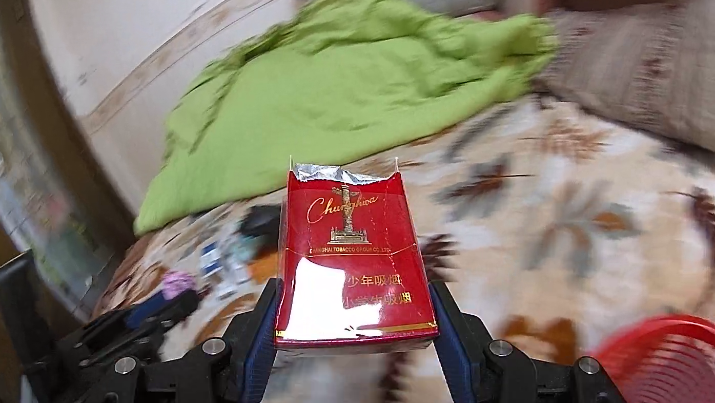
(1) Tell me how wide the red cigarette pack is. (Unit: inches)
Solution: About 2.1 in.
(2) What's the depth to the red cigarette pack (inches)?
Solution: Approximately 4.5 in.
